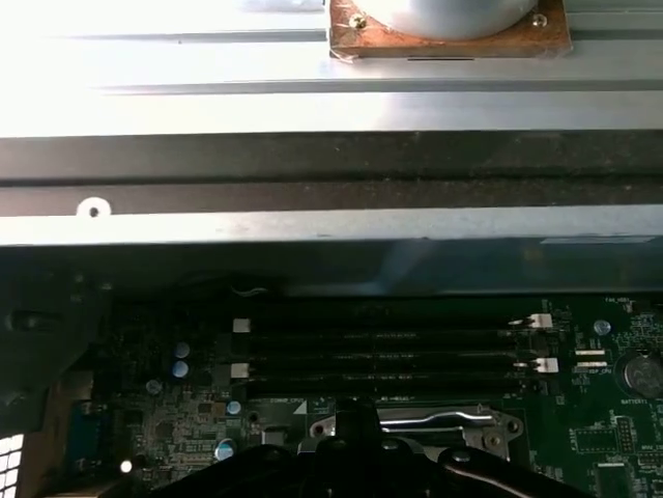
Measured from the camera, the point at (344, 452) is 104 mm away.
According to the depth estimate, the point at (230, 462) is 98 mm from the camera.
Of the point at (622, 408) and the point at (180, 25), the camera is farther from the point at (180, 25).
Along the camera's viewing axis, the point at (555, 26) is 267 mm out.
